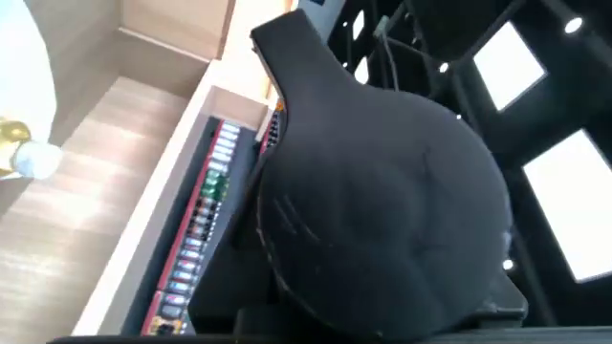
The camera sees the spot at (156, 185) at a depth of 511mm.
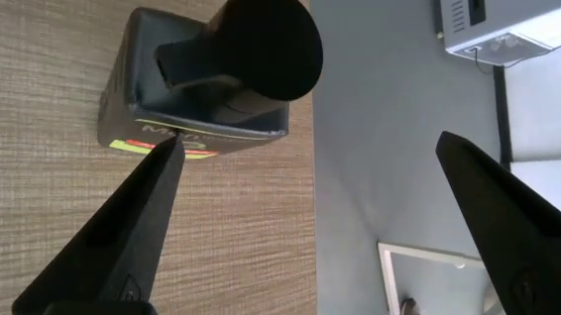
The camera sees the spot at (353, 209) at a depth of 1378mm.
